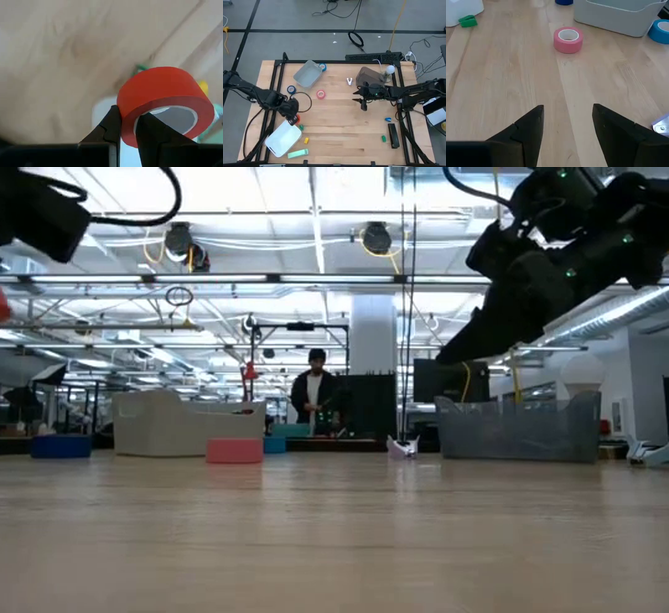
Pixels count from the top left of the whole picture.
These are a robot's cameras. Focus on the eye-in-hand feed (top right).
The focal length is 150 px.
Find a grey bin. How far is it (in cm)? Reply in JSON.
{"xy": [622, 13], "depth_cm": 31.4}
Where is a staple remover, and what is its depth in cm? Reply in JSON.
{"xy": [667, 126], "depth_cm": 19.9}
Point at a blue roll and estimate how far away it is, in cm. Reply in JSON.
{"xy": [665, 31], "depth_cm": 31.8}
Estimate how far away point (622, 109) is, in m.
0.231
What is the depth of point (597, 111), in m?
0.096
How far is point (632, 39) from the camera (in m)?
0.344
